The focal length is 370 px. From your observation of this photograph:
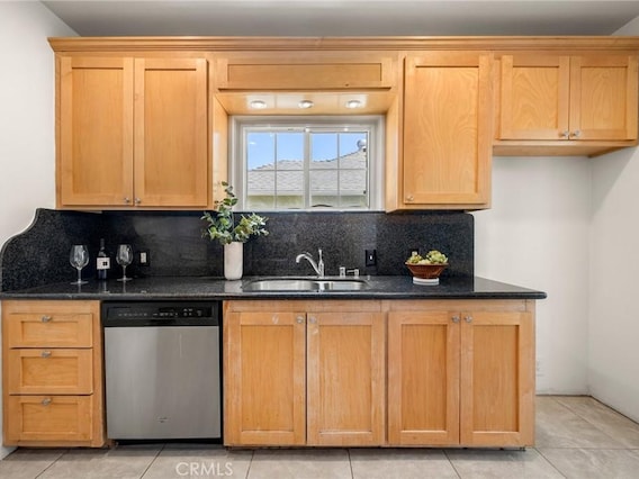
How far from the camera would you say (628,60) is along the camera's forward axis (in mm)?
2219

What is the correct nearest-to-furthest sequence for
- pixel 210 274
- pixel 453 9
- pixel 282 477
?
pixel 282 477 → pixel 453 9 → pixel 210 274

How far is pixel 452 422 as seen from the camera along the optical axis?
190cm

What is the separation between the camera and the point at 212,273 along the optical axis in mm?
2668

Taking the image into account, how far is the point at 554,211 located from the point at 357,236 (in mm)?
1458

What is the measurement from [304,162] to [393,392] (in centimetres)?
170

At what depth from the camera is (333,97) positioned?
2321mm

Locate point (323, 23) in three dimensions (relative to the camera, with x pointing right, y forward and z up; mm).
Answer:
(26, 2349, 1376)

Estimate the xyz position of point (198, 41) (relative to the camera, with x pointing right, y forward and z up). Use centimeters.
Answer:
(-72, 222, 119)

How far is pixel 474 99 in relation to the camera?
219 cm

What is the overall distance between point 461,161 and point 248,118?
153 centimetres

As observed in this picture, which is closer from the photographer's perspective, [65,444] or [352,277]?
[65,444]

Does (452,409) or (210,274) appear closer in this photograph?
(452,409)

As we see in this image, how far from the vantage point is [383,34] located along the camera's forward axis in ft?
8.10

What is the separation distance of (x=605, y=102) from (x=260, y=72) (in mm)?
2109

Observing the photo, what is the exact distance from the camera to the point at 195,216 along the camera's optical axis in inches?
105

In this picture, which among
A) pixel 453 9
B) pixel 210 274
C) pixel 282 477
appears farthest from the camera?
pixel 210 274

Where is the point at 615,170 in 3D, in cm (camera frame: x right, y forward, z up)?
(197, 243, 46)

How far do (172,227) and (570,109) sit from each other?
8.88 ft

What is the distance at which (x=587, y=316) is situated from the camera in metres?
2.71

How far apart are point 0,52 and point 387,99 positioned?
2.12 meters

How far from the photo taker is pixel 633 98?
2219 millimetres

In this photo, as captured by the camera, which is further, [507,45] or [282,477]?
[507,45]
